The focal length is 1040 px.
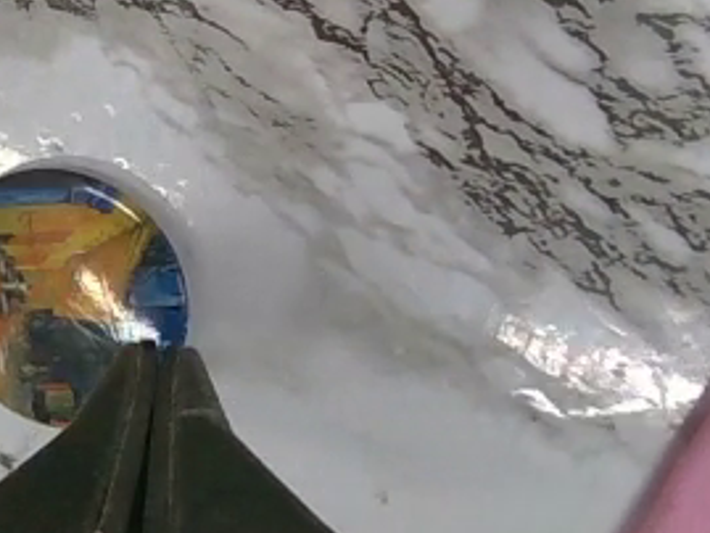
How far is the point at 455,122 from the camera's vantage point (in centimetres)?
15.8

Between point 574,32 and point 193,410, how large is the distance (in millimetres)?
79

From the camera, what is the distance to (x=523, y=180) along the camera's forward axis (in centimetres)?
16.1

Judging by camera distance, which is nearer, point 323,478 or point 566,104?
point 566,104

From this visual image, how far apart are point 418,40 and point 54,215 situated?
0.062 meters

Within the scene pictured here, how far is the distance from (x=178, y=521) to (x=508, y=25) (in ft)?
0.313

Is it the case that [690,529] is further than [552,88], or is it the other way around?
[690,529]

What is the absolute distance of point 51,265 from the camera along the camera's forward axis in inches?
6.33

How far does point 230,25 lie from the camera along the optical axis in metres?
0.153

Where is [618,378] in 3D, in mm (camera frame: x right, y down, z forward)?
(41, 18, 171)

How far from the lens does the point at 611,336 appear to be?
0.169 metres

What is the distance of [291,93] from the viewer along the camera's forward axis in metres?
0.157

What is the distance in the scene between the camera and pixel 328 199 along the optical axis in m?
0.162

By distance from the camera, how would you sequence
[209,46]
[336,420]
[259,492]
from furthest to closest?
1. [336,420]
2. [209,46]
3. [259,492]

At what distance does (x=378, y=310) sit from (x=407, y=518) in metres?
0.039

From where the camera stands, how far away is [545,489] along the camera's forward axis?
0.586ft

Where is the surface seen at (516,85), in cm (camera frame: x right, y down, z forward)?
(2.3, -2.7, 15.6)

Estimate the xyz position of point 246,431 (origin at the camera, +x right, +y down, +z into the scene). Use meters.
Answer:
(-0.019, 0.028, 0.176)

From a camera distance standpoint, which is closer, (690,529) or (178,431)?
(178,431)

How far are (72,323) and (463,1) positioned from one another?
0.078 meters

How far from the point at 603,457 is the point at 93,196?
0.093 metres

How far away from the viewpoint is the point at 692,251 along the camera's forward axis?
6.46 inches

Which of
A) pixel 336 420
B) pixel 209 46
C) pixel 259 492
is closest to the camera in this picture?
pixel 259 492
